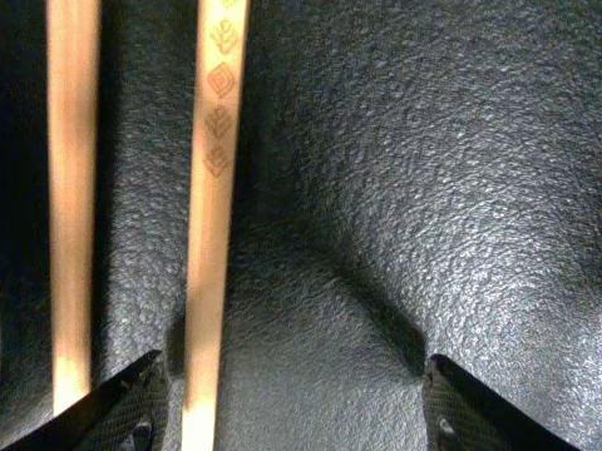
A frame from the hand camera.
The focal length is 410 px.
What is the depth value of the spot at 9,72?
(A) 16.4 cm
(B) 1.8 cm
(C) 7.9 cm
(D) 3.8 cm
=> C
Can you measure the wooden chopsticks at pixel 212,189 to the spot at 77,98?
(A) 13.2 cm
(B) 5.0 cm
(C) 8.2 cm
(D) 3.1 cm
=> D
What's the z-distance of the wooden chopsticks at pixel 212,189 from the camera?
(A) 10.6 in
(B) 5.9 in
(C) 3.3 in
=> C
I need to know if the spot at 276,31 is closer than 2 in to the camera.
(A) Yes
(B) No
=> B
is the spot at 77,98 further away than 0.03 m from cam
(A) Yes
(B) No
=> A
